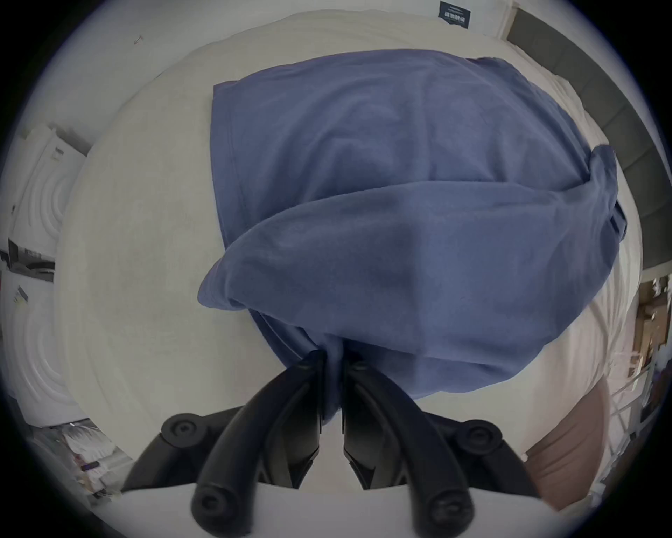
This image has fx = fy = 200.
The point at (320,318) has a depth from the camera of 3.7 in.
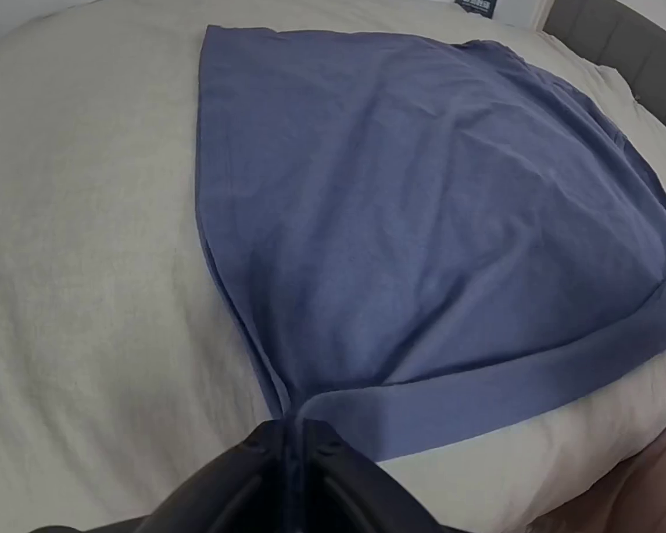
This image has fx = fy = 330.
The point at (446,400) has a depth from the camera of 5.8 in.
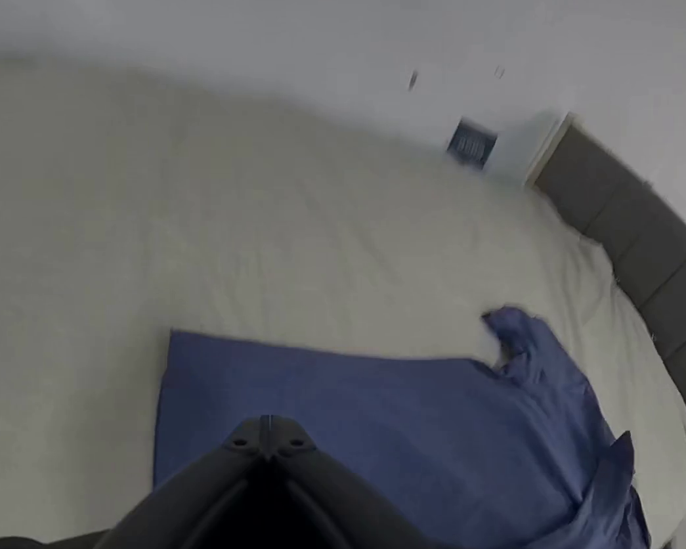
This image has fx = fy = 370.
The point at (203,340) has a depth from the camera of 12.8 in.
